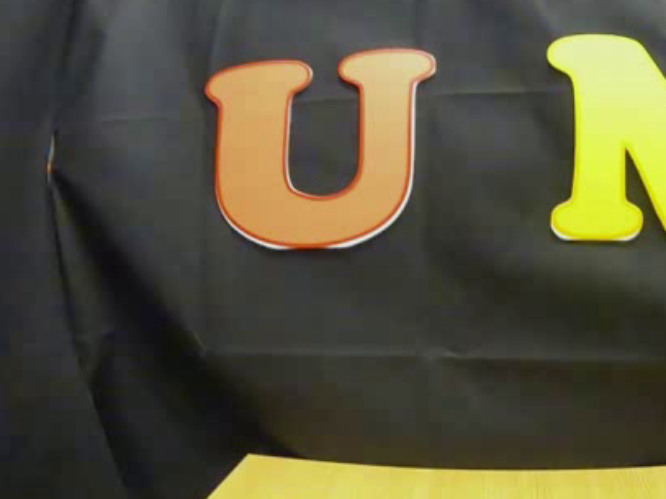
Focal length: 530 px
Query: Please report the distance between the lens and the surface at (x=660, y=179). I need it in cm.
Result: around 50.9 centimetres
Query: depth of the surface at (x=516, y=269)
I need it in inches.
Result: around 22.5 inches
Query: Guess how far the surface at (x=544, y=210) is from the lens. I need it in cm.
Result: around 56.0 centimetres
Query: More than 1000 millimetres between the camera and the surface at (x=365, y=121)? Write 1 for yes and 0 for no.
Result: 0
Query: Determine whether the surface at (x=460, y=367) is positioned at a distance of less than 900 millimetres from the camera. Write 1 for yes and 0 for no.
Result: 1
